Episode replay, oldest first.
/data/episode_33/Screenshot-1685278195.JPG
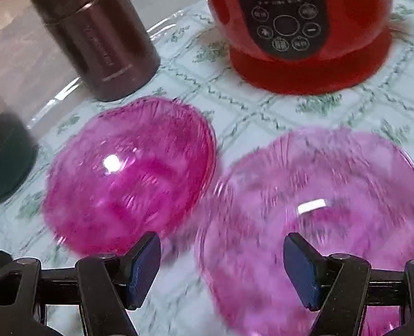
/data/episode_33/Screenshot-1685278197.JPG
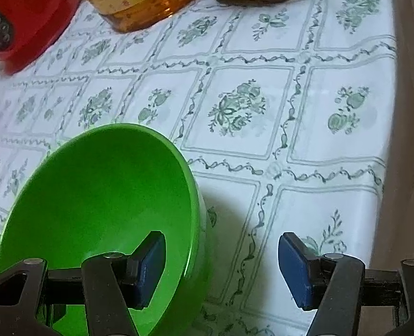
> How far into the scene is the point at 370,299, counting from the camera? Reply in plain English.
It's about 8.3cm away.
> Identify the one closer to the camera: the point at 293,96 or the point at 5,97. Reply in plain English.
Pretty sure it's the point at 293,96.
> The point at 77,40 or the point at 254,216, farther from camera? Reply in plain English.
It's the point at 77,40.
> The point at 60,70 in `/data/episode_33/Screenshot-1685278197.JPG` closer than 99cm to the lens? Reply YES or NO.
YES
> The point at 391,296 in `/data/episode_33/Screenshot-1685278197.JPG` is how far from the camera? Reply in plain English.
The point at 391,296 in `/data/episode_33/Screenshot-1685278197.JPG` sits about 8.1cm away.
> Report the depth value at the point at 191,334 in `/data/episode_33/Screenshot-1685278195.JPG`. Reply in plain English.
26.3cm, roughly.
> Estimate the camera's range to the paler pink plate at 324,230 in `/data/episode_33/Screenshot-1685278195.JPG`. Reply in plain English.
Looks like 27.9cm.
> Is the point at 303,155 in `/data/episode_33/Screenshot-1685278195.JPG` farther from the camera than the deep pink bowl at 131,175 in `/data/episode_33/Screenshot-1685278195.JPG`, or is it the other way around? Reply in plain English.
I think the deep pink bowl at 131,175 in `/data/episode_33/Screenshot-1685278195.JPG`.
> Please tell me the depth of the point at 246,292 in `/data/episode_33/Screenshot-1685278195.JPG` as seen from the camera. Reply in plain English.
26.9cm.
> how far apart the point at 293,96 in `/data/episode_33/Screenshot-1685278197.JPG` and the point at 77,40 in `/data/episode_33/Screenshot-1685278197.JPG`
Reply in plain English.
The distance is about 39.6cm.
